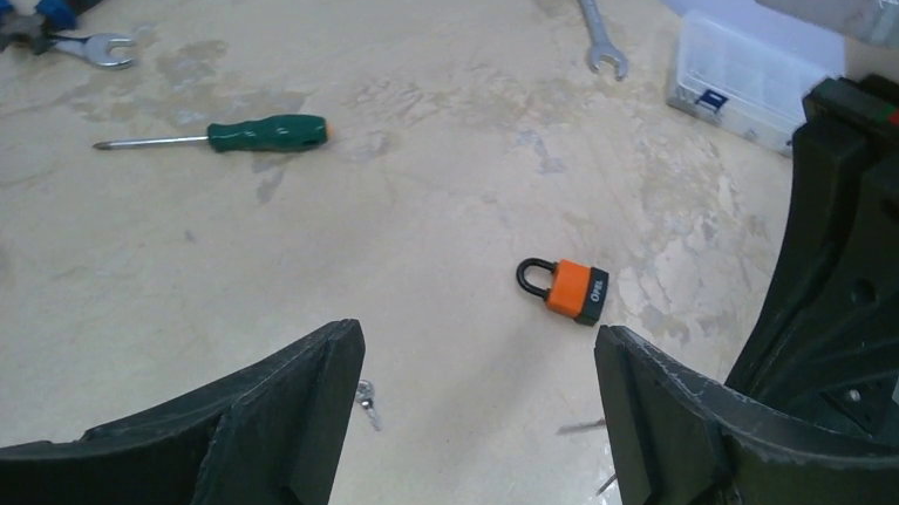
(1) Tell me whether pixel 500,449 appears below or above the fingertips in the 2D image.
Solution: Below.
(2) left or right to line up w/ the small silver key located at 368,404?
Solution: Left.
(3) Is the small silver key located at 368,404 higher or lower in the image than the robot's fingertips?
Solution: Lower.
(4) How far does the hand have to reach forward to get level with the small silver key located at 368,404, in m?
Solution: 0.066m.
